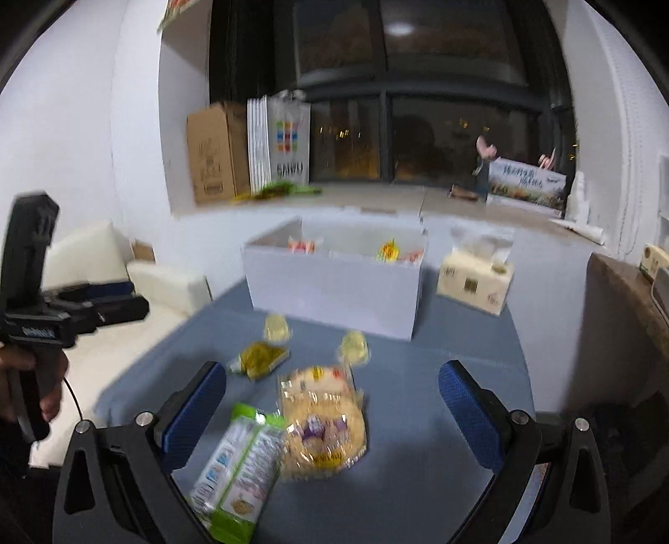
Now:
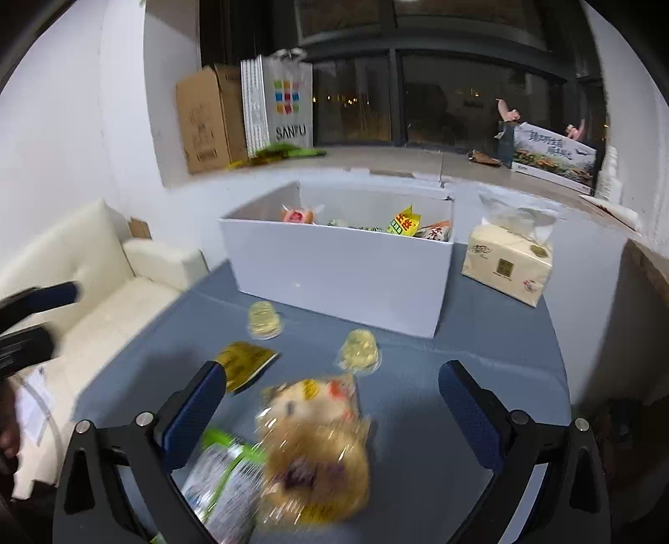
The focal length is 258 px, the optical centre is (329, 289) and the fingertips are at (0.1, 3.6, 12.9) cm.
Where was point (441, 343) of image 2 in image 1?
[418, 343]
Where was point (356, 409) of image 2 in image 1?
[352, 387]
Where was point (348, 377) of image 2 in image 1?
[345, 366]
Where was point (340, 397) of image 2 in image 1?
[340, 378]
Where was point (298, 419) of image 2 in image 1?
[309, 392]
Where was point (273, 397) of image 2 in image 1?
[289, 378]
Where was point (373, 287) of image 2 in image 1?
[363, 300]
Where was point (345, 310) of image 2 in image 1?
[340, 319]
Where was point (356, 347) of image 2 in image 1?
[350, 345]
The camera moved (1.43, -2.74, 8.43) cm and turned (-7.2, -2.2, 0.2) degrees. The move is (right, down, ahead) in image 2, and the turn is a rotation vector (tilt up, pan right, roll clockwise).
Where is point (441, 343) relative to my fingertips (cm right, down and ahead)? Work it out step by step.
Same point in image 1: (418, 343)
Lens distortion: small
Without the rotation = (418, 343) rotated by (7.2, 2.2, -0.2) degrees = (428, 310)
Shift in y = 310 - 343 = -33 px
Pixels from centre = 310 - 289 = 21 px
Depth = (focal length × move down - pixels from centre × move ahead) / shift = (258 × (-2.74) - 21 × 8.43) / (-33) = (-706.92 - 177.03) / (-33) = -883.95 / (-33) = 26.8 cm
Right of the camera ≈ 12.6 cm
Down from the camera ≈ 6.1 cm
From the fingertips = (right, down, depth) - fingertips = (12.6, 6.1, 26.8) - (0.1, 3.6, 12.9) = (12.5, 2.5, 13.9) cm
If I closed now, would that point be between the fingertips? no
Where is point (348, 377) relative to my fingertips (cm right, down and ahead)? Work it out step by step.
Same point in image 1: (345, 366)
Lens distortion: small
Without the rotation = (345, 366) rotated by (7.2, 2.2, -0.2) degrees = (355, 332)
Shift in y = 332 - 377 = -45 px
Pixels from centre = 332 - 289 = 43 px
Depth = (focal length × move down - pixels from centre × move ahead) / shift = (258 × (-2.74) - 43 × 8.43) / (-45) = (-706.92 - 362.49) / (-45) = -1069.41 / (-45) = 23.8 cm
Right of the camera ≈ 1.8 cm
Down from the camera ≈ 8.5 cm
From the fingertips = (right, down, depth) - fingertips = (1.8, 8.5, 23.8) - (0.1, 3.6, 12.9) = (1.7, 4.9, 10.9) cm
If I closed now, would that point be between the fingertips? no
